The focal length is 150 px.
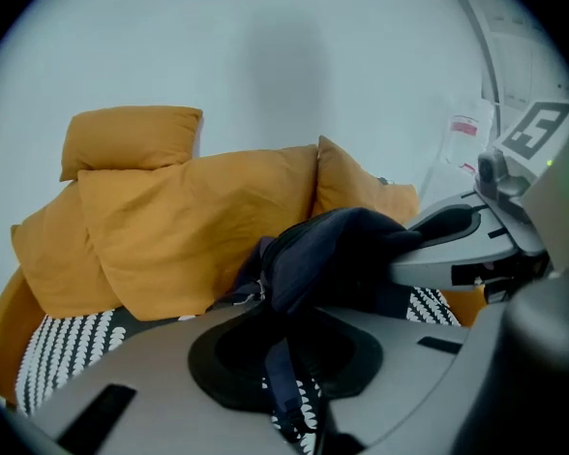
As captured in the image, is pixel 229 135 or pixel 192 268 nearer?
pixel 192 268

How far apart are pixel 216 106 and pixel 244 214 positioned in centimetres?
30.6

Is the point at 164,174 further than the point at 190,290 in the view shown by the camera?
No

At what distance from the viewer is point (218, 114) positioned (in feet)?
0.968

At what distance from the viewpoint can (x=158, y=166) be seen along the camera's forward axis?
0.213 m

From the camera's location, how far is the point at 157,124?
0.645 ft

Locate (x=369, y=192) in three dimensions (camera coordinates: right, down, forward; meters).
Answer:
(0.185, -0.077, 0.291)

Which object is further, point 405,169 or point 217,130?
point 405,169

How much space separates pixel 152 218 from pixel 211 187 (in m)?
0.108

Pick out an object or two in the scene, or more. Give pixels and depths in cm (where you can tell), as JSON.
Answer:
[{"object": "backpack", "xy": [334, 260]}, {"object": "orange cushions", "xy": [179, 218], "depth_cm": 19.5}, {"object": "pale wall", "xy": [305, 63]}]

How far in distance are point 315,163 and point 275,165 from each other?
0.323 feet

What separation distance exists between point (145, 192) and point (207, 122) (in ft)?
0.818

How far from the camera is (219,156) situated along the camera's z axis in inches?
9.05

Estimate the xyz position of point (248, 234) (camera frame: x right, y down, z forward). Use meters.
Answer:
(-0.064, 0.013, 0.252)

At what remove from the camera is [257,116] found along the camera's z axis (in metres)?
0.331

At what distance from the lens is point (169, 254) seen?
198 mm

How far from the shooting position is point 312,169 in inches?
11.78

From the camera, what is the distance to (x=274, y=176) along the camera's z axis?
0.259m
